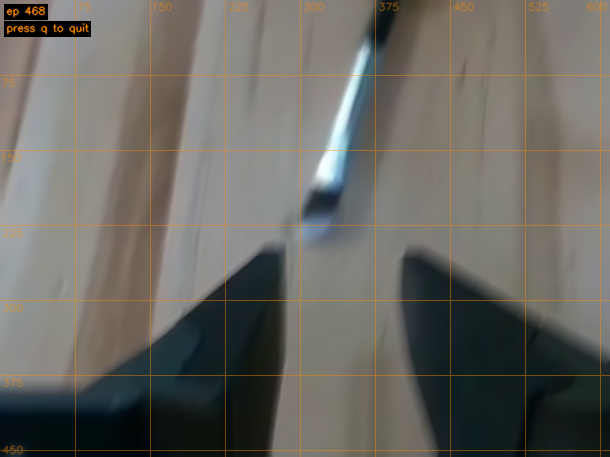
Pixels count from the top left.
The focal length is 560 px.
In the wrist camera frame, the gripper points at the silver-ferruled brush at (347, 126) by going up.
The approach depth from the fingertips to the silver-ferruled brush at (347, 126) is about 4.9 centimetres.
